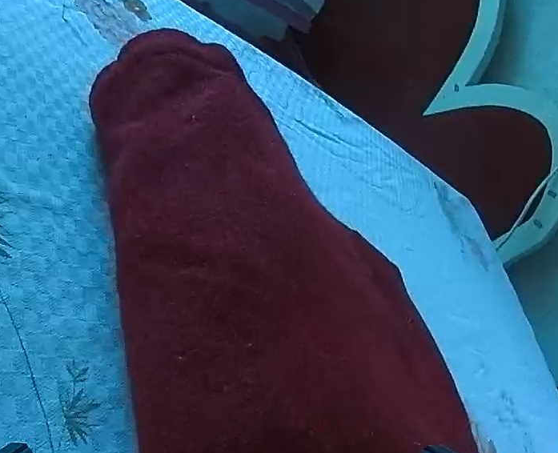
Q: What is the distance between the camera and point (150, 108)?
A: 24.0 cm
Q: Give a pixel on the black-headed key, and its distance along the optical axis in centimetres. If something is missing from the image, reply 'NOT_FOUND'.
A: NOT_FOUND
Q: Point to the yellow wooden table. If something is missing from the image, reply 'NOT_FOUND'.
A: NOT_FOUND
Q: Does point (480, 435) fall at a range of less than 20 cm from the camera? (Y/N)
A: N
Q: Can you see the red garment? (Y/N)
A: Y
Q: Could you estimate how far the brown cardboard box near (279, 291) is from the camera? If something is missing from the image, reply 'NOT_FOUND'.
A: NOT_FOUND
